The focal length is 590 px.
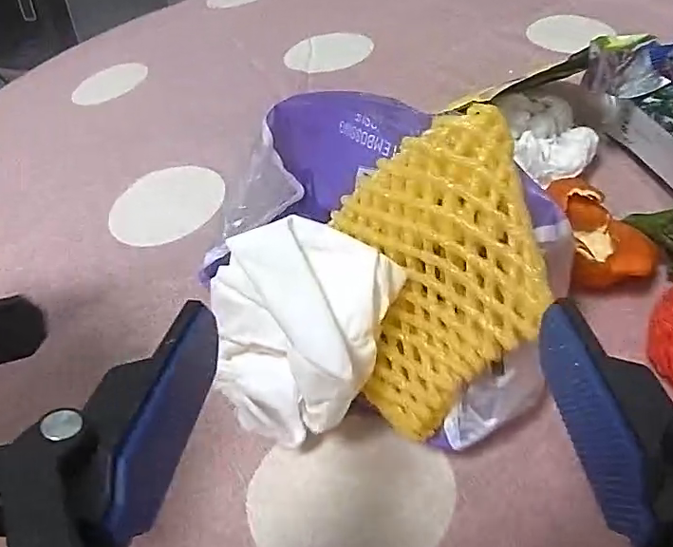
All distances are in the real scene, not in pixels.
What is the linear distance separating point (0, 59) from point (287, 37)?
87.2cm

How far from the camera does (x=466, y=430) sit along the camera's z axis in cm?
17.9

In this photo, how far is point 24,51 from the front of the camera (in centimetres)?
94.5

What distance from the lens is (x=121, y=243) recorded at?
0.999ft

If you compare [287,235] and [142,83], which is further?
[142,83]

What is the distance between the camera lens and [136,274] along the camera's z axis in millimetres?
285

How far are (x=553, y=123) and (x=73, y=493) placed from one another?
0.901 feet

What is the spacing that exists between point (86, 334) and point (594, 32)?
0.403 meters

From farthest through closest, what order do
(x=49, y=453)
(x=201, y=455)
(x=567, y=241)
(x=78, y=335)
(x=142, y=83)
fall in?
(x=142, y=83), (x=78, y=335), (x=201, y=455), (x=567, y=241), (x=49, y=453)

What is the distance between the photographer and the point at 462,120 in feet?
0.527

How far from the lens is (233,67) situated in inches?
16.93

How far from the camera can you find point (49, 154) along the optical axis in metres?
0.387

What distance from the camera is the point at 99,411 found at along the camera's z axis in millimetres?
86

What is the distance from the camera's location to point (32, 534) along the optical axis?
0.061 meters

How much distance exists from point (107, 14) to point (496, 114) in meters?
0.983

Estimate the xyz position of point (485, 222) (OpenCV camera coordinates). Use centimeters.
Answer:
(4.1, -1.4, 15.9)

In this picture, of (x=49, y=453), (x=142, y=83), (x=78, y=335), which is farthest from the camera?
(x=142, y=83)

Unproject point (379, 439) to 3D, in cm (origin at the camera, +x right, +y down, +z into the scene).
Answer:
(1.5, 6.1, 20.6)

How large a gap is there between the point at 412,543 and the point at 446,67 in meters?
0.313

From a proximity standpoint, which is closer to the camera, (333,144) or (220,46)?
(333,144)

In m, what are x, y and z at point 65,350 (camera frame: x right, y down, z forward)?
(-0.128, 0.041, 0.256)

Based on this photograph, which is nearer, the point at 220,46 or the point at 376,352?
the point at 376,352

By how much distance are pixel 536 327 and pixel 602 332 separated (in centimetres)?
8.3
